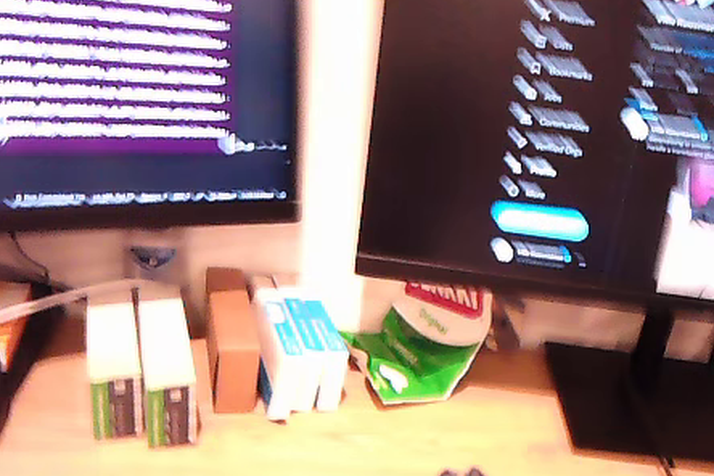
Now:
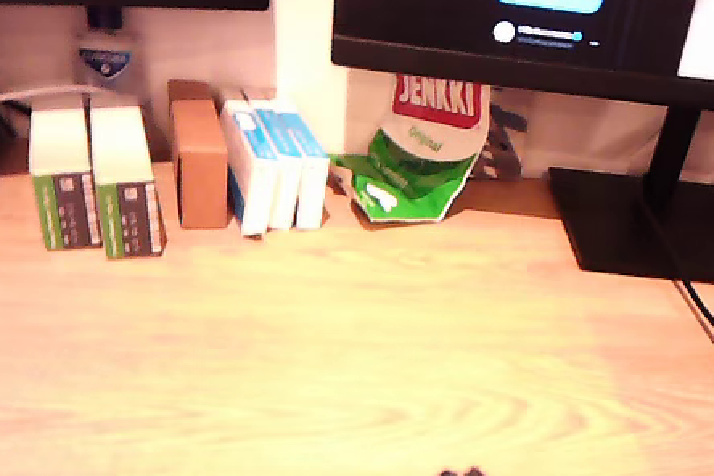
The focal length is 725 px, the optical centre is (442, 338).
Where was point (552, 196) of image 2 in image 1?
[547, 371]
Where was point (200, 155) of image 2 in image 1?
[235, 352]
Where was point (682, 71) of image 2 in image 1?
[660, 289]
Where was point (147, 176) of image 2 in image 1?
[190, 377]
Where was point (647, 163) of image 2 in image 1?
[634, 338]
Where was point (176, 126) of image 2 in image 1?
[213, 318]
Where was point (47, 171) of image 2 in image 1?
[103, 377]
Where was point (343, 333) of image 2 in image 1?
out of view
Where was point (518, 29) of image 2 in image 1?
[517, 252]
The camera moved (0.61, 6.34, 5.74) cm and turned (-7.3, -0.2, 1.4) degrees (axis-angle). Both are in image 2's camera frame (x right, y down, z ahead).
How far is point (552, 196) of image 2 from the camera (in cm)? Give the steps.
Match in image 1: (547, 371)
Lens distortion: small
Without the rotation = (547, 371) rotated by (7.3, 0.2, -1.4) degrees = (550, 276)
Disparity in y = 276 − 196 = 80 px
Pixels from centre = 276 − 338 = -62 px
Depth = (focal length × move down − pixels from centre × move ahead) ÷ disparity = (725 × 6.34 − (-62) × 5.74) ÷ 80 = (4596.5 − (-355.88)) ÷ 80 = 4952.38 ÷ 80 = 61.9 cm
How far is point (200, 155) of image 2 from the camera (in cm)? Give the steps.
Match in image 1: (235, 352)
Lens distortion: small
Without the rotation = (235, 352) rotated by (7.3, 0.2, -1.4) degrees = (236, 264)
Disparity in y = 264 − 155 = 109 px
Pixels from centre = 264 − 338 = -74 px
Depth = (focal length × move down − pixels from centre × move ahead) ÷ disparity = (725 × 6.34 − (-74) × 5.74) ÷ 109 = (4596.5 − (-424.76)) ÷ 109 = 5021.26 ÷ 109 = 46.1 cm
